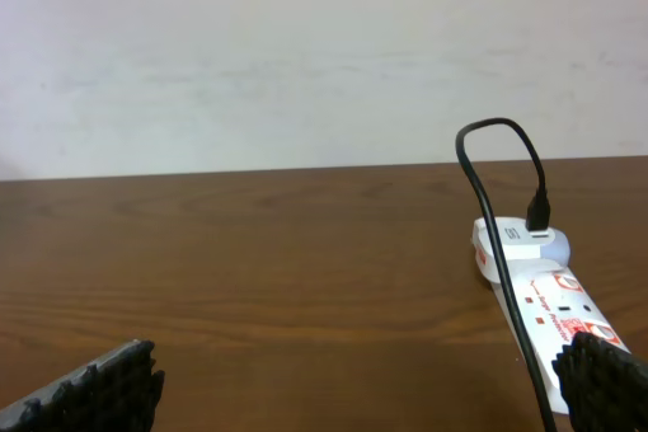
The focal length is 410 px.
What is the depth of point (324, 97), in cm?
57.3
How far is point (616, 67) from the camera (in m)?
0.54
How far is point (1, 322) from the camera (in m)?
0.37
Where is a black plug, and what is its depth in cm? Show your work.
Position in the image: (539, 205)
Opposite edges: (538, 189), (538, 230)
Size in pixels = 230 - 189 = 41 px
True size ≈ 3.3 cm
Depth = focal length * true size / size in pixels = 410 * 3.3 / 41 = 33.0 cm
